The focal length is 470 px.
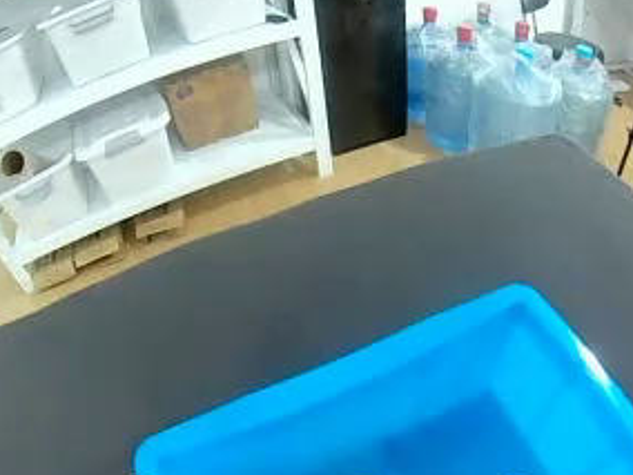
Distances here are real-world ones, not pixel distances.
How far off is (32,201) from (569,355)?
1.47m

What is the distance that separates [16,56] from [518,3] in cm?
193.0

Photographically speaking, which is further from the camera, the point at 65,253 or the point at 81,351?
the point at 65,253

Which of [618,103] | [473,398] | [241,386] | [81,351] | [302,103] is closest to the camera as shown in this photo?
[473,398]

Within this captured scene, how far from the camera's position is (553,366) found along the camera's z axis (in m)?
0.16

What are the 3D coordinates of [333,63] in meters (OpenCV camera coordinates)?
(0.048, -0.577, 1.481)

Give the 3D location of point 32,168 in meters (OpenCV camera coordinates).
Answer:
(-0.816, -0.236, 1.183)

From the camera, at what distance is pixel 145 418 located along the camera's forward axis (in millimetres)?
234

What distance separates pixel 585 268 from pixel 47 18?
135.2cm

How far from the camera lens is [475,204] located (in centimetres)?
33.4

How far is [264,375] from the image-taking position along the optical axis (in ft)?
0.81

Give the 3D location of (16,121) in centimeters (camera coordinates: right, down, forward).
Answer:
(-83.0, -36.4, 110.4)

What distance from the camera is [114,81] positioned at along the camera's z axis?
1154 mm

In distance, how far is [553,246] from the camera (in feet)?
0.96

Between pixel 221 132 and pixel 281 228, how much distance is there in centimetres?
130.5

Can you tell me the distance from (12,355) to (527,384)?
1.075 feet

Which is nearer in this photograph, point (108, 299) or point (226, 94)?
point (108, 299)

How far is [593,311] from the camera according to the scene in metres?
0.25

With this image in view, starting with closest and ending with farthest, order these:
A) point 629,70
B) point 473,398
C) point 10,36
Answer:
point 473,398, point 10,36, point 629,70

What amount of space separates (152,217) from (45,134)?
460 millimetres

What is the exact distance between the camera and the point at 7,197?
1.20 metres

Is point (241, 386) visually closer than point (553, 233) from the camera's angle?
Yes

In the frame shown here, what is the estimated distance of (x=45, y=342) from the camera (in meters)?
0.28
